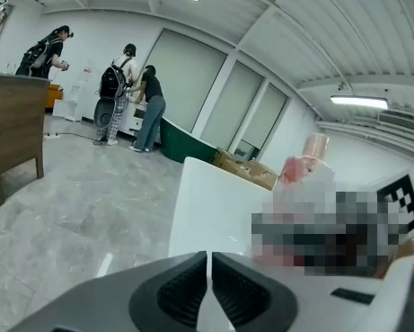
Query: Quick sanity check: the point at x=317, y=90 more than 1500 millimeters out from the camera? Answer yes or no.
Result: Yes
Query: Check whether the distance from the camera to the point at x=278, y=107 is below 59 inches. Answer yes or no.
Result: No
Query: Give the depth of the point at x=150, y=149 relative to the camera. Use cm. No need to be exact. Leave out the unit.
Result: 253
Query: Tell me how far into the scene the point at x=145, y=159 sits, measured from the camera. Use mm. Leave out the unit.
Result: 2138
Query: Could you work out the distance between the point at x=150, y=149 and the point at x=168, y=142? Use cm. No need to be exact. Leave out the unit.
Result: 37
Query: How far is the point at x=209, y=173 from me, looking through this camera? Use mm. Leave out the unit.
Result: 840
